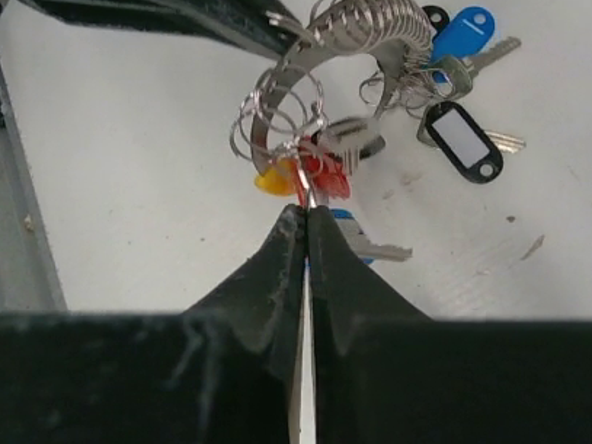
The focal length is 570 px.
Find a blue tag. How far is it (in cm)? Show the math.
Pixel: (472, 29)
Edge pixels: (445, 54), (489, 13)
Span in the image = √((489 - 445)² + (54 - 13)²) = 60 px
Actual span ≈ 3.0 cm
Distance = focal length × actual span / span in the image = 570 × 3.0 / 60 = 28.5 cm
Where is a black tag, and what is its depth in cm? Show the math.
Pixel: (451, 125)
Edge pixels: (433, 106), (494, 179)
Span in the image = √((494 - 433)² + (179 - 106)²) = 95 px
Actual span ≈ 4.6 cm
Distance = focal length × actual span / span in the image = 570 × 4.6 / 95 = 27.6 cm
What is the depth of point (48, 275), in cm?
33.6
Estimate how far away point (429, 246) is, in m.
0.27
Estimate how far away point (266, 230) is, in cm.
30.1
